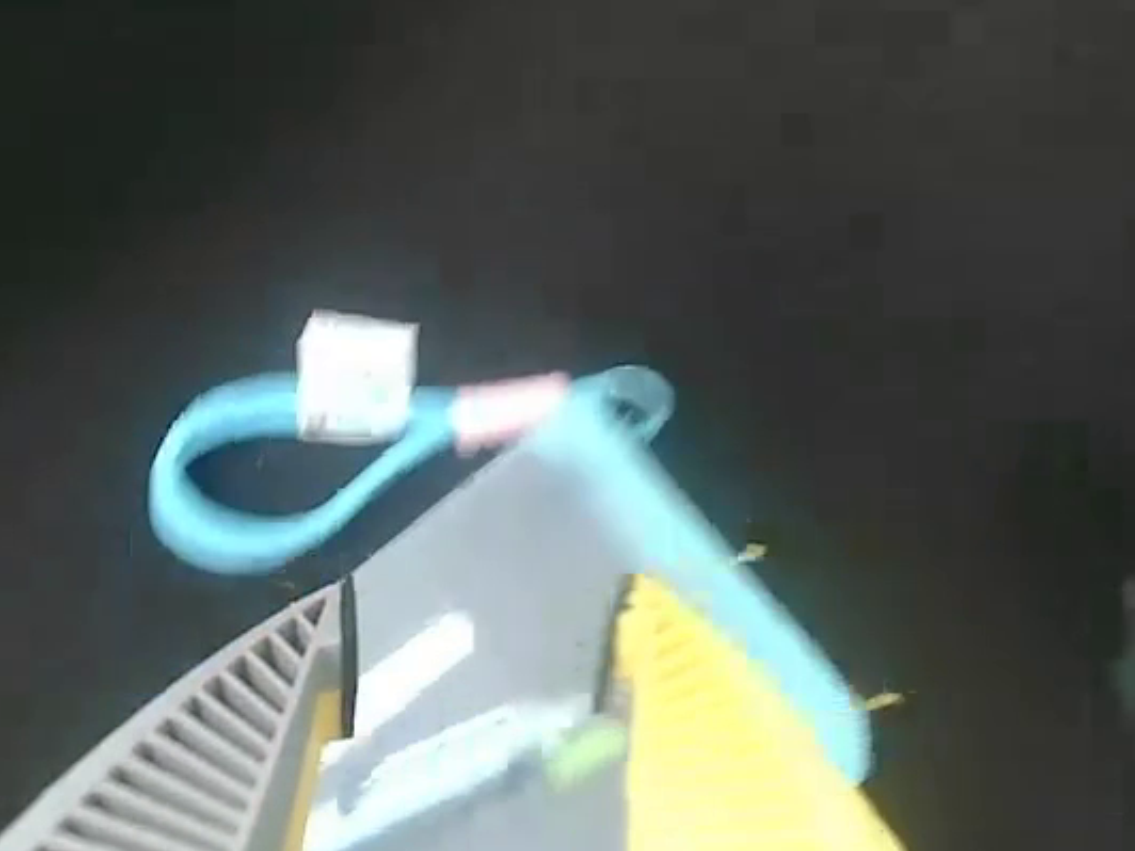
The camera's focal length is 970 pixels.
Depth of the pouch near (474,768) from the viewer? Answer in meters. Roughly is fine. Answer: 0.26 meters
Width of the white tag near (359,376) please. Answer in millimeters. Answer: 36 millimeters
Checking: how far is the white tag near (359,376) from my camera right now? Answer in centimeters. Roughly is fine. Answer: 30 centimeters
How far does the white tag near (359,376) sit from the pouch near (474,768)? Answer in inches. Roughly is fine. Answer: 5 inches
